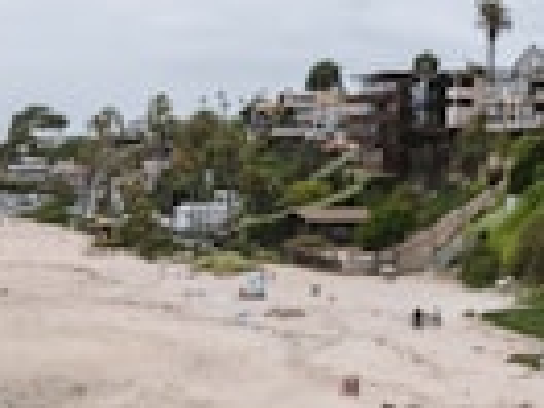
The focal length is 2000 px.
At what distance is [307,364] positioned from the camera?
55.3 meters

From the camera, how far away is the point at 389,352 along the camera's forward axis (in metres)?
56.5

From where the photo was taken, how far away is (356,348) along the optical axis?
2281 inches

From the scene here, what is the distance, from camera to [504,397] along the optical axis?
46.5 m

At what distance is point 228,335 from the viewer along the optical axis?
63.5 metres

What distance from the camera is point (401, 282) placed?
3132 inches

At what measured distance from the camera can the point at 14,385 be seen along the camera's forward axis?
54024 mm
